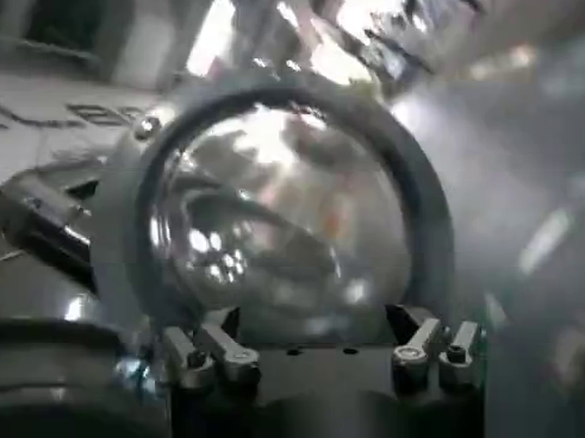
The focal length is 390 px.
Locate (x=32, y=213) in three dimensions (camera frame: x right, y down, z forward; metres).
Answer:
(-0.464, -0.009, 0.706)

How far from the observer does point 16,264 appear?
57.0 cm

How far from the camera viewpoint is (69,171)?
0.824 m

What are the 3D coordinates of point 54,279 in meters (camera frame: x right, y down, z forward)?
(-0.354, 0.090, 0.586)

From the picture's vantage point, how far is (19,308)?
1.667 ft

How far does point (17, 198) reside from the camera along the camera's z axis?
709 millimetres

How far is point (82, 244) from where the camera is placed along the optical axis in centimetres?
70.5

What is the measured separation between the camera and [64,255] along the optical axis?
71.0 centimetres

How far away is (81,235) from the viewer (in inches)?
27.92

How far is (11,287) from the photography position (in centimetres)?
53.2

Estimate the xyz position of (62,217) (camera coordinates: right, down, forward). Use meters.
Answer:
(-0.418, -0.003, 0.720)

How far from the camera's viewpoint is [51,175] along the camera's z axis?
781 mm
